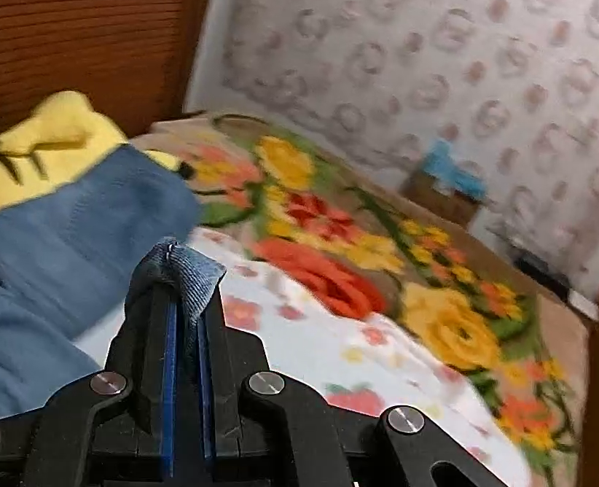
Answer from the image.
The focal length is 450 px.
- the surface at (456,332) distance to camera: 1080 mm.
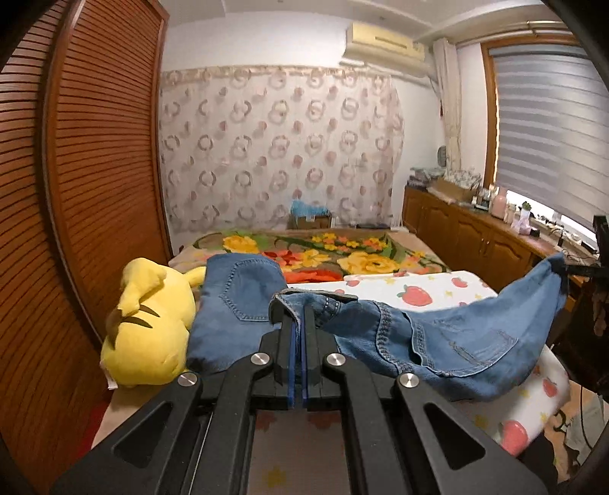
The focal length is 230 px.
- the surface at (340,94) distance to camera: 1701 mm.
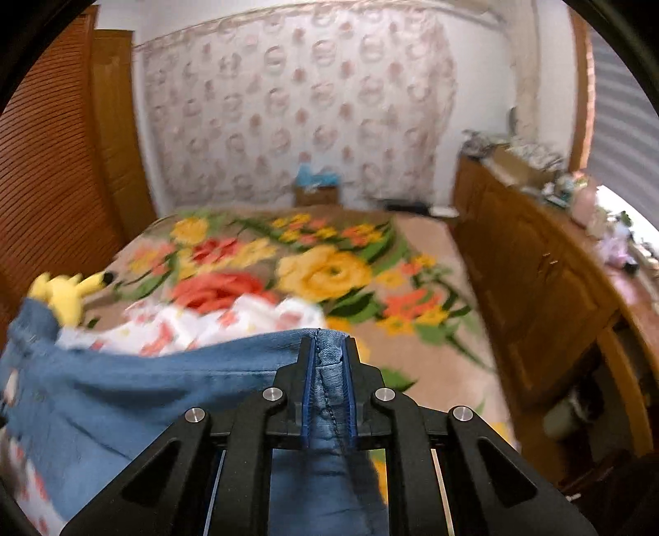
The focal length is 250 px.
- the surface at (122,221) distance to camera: 989 mm.
